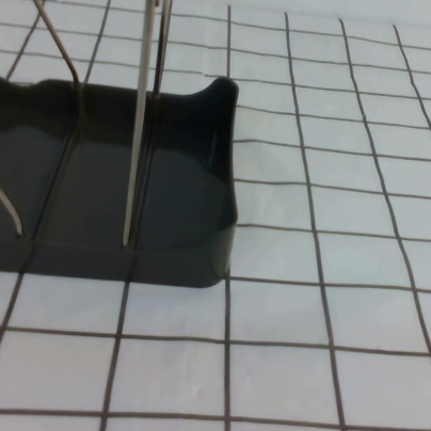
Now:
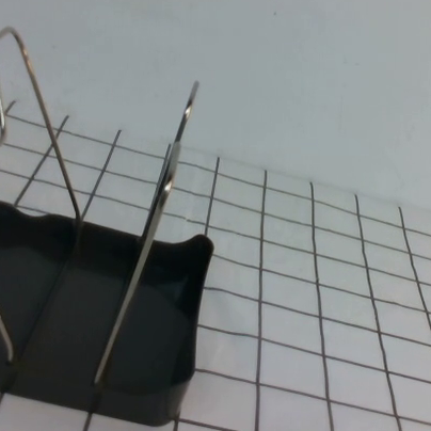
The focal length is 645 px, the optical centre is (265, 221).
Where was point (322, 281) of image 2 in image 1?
[370, 118]
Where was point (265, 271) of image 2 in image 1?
[302, 116]
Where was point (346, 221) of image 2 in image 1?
[387, 53]
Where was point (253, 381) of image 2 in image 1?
[308, 229]
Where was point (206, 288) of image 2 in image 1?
[237, 140]
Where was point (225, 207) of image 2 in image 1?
[246, 56]
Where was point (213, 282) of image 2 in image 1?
[245, 133]
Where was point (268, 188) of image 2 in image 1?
[291, 30]
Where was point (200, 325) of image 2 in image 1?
[236, 180]
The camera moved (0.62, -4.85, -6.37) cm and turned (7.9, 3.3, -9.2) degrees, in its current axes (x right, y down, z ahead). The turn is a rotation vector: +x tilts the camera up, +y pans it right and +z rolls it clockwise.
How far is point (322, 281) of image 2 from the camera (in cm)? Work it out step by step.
Match in image 1: (370, 118)
Lens distortion: small
Corrected for the turn = (370, 118) rotated by (-7.9, -3.3, 9.2) degrees = (339, 223)
Disparity in y = 223 - 281 = -58 px
Pixels from centre = 223 - 221 = 2 px
Depth = (focal length * move down - pixels from centre * move ahead) / disparity = (645 * (-4.85) - 2 * (-6.37)) / (-58) = (-3128.25 - (-12.74)) / (-58) = -3115.51 / (-58) = 53.7 cm
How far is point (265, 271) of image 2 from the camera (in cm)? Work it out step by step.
Match in image 1: (302, 116)
Lens distortion: small
Corrected for the turn = (302, 116) rotated by (-7.9, -3.3, 9.2) degrees = (274, 210)
Disparity in y = 210 - 271 = -61 px
Pixels from centre = 210 - 221 = -11 px
Depth = (focal length * move down - pixels from centre * move ahead) / disparity = (645 * (-4.85) - (-11) * (-6.37)) / (-61) = (-3128.25 - 70.07) / (-61) = -3198.32 / (-61) = 52.4 cm
